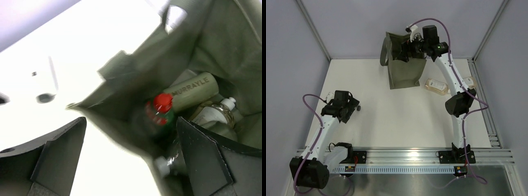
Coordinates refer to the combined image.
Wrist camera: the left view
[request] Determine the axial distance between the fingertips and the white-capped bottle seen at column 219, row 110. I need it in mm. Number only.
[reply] 148
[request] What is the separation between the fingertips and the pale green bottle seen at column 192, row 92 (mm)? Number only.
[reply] 304
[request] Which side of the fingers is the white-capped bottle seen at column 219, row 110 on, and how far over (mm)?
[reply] right 214
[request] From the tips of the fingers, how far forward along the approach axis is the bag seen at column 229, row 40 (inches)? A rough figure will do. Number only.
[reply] 6
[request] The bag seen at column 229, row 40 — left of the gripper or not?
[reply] No.
